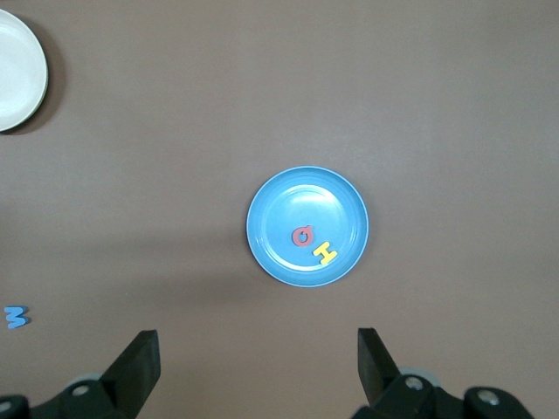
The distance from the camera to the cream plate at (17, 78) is 55.3 cm.
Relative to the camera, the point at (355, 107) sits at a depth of 56.0 cm.
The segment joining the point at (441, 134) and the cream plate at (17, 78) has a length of 70.9 cm.
